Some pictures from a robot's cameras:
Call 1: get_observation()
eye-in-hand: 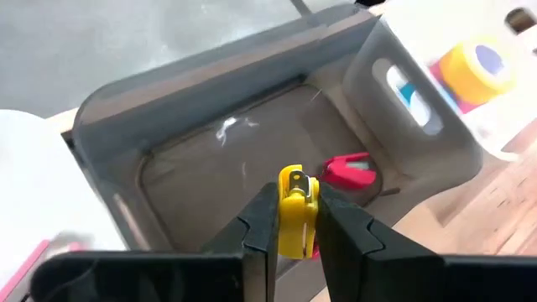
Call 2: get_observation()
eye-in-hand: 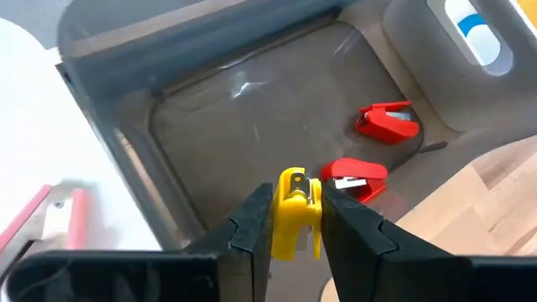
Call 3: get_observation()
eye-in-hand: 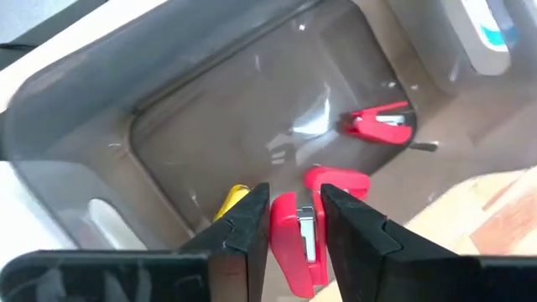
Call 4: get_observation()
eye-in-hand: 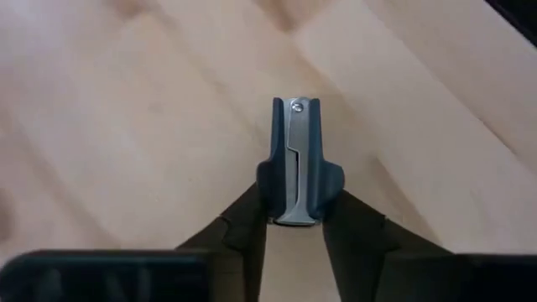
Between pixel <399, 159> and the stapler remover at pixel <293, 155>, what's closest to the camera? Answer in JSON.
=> {"estimate": "stapler remover at pixel <293, 155>"}
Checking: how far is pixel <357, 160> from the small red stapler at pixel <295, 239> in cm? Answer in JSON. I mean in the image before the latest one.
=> {"estimate_cm": 11.4}
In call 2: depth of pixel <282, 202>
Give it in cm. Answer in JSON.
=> {"estimate_cm": 9.3}
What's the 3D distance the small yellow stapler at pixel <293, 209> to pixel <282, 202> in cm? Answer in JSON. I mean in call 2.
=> {"estimate_cm": 0.4}
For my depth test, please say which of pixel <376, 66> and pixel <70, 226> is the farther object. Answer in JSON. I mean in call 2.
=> {"estimate": "pixel <376, 66>"}
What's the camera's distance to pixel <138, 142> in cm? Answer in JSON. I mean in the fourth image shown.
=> {"estimate_cm": 12.9}
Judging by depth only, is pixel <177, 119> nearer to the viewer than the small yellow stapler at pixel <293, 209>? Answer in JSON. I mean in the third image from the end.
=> {"estimate": false}
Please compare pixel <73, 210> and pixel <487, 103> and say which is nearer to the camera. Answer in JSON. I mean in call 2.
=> {"estimate": "pixel <73, 210>"}
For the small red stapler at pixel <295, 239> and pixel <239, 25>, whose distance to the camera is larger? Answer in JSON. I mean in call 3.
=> {"estimate": "pixel <239, 25>"}
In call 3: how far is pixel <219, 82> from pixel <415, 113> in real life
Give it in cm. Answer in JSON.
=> {"estimate_cm": 14.3}
